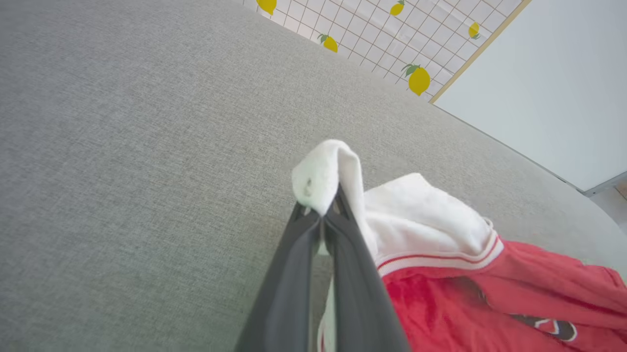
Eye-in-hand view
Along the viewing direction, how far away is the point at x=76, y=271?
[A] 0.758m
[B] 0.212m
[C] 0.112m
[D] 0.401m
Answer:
C
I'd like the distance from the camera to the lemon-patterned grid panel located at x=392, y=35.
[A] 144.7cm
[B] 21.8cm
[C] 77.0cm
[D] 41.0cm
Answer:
C
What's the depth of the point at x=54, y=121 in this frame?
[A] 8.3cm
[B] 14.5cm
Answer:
B
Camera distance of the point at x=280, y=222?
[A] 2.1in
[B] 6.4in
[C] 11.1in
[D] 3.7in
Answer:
B
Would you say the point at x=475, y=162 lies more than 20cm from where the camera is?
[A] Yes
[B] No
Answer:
A
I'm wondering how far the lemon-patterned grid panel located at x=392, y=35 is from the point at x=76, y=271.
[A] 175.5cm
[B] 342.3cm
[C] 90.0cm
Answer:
C
